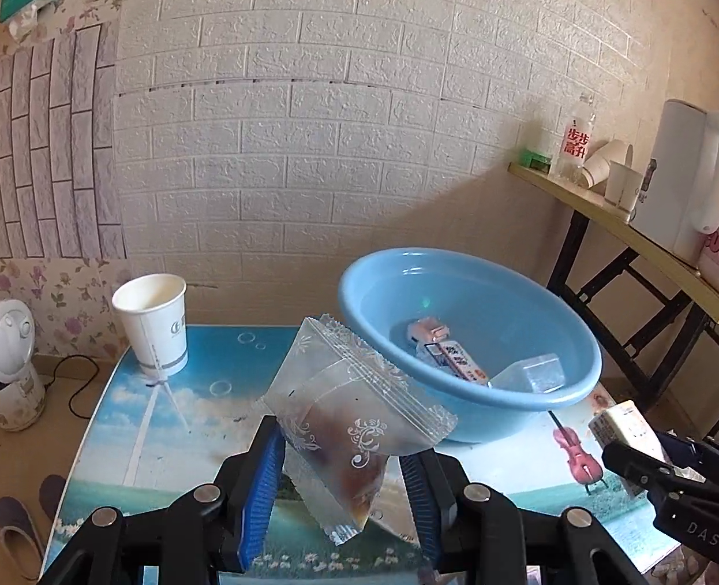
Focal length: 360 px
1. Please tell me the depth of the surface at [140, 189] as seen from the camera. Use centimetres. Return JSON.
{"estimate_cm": 65.6}
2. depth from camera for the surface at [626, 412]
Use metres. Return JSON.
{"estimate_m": 0.181}
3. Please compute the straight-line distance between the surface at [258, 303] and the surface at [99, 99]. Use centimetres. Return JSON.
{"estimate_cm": 63.4}
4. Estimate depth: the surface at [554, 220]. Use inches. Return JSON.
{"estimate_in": 31.5}
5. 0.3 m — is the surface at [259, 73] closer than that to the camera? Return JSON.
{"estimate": false}
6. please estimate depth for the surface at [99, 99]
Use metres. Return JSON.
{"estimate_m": 0.529}
